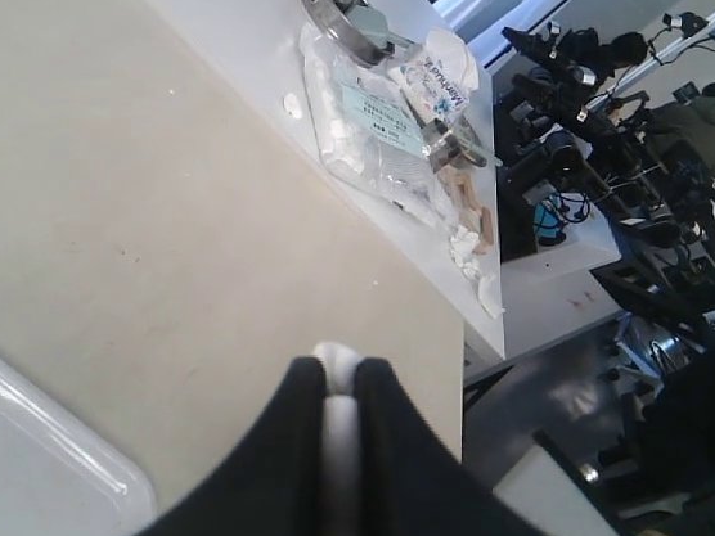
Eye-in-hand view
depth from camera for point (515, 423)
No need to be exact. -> Point (515, 423) sits about 9 feet away.
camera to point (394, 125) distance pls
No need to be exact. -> Point (394, 125) sits about 3 feet away.
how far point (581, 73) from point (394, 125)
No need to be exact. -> roughly 2 feet
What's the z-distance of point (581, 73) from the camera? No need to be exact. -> Somewhere near 4 feet.
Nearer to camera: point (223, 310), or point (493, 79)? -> That's point (223, 310).
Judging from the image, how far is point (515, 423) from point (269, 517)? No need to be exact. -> roughly 9 feet
